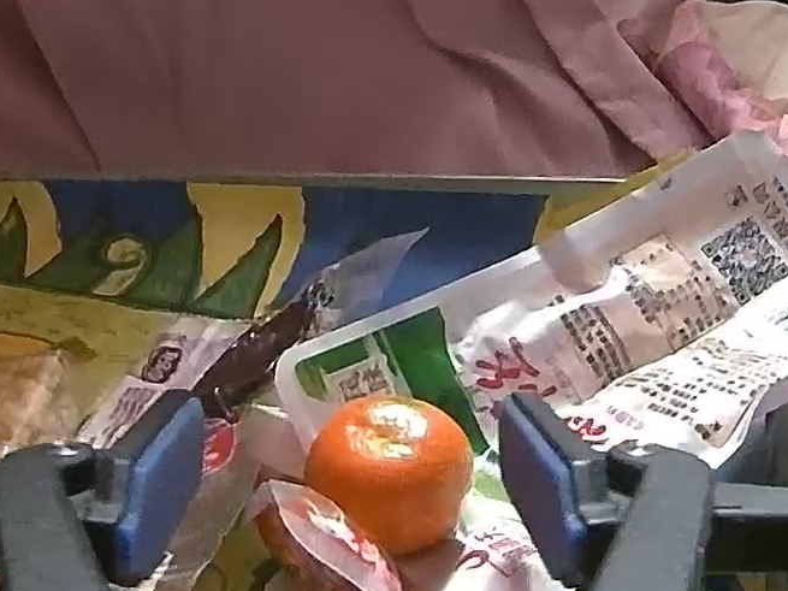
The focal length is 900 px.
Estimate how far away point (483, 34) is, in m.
0.502
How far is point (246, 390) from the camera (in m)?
0.226
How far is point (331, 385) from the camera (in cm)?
21.1
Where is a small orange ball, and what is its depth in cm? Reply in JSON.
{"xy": [390, 459], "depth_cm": 17.1}
